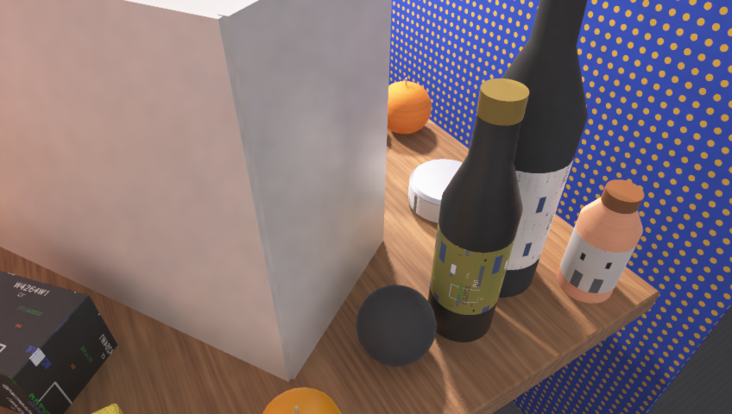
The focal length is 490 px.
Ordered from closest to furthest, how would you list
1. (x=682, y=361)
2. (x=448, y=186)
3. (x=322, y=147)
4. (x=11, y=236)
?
1. (x=322, y=147)
2. (x=448, y=186)
3. (x=11, y=236)
4. (x=682, y=361)

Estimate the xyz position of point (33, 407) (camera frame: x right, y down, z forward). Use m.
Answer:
(-0.247, 0.149, 0.367)

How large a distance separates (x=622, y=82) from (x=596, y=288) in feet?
1.291

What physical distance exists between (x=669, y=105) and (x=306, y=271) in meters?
0.571

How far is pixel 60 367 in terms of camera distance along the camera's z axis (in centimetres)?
37.6

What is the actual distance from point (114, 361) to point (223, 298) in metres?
0.137

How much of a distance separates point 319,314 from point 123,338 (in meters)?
0.179

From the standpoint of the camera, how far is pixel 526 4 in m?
0.811

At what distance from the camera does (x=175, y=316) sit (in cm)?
43.0

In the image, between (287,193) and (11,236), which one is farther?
(11,236)

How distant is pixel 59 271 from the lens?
0.492 m

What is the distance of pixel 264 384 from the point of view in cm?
40.8

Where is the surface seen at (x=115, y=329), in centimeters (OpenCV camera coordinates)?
(-22.8, 11.1, 44.8)

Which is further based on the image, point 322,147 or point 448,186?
point 448,186

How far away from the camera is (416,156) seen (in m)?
0.653

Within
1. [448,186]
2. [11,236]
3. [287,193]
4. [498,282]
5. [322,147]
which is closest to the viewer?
[287,193]

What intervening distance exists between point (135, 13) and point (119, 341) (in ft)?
1.034

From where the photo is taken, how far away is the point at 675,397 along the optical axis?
50.86 inches

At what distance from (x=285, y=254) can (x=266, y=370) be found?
0.459 feet

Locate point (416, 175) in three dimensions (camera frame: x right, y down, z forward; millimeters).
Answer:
(58, -36, 564)

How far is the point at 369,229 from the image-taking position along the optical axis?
1.579 ft

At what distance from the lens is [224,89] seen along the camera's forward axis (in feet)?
0.775

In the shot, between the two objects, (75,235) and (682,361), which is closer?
(75,235)
